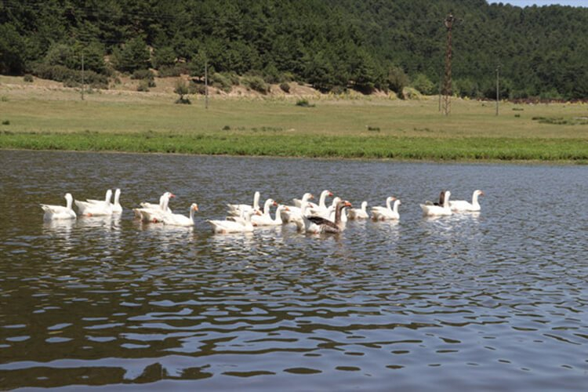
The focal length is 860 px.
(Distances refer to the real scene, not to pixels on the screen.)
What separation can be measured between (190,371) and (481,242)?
13.1 meters

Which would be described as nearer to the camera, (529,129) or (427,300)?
(427,300)

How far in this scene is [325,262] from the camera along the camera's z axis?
1872 cm

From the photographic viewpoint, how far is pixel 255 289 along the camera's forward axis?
50.9ft

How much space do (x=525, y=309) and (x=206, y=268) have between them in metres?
6.57

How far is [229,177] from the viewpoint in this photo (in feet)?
129

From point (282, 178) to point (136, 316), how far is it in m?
26.2

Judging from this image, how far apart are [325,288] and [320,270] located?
1.94 meters

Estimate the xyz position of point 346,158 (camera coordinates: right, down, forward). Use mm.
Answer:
(3243, -2282, 52719)

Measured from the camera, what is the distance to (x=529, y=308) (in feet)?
47.2

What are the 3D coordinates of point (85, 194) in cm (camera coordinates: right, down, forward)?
(-776, -4, 3209)

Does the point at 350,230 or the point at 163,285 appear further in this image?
the point at 350,230

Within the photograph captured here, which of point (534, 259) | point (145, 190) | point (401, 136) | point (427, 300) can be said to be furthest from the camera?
point (401, 136)

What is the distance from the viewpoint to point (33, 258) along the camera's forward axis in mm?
18422

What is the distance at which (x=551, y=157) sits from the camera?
52.1 meters

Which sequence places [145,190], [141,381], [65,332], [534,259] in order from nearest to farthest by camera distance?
[141,381] < [65,332] < [534,259] < [145,190]

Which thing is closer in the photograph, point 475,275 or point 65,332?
point 65,332

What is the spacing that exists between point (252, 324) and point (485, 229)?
13.5 m

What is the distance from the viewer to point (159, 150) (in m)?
55.4

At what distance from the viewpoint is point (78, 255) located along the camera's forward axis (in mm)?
18875

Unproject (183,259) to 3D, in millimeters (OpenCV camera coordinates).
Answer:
(-2414, 1373, 18719)

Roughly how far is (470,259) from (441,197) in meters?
10.7

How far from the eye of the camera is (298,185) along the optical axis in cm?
3634
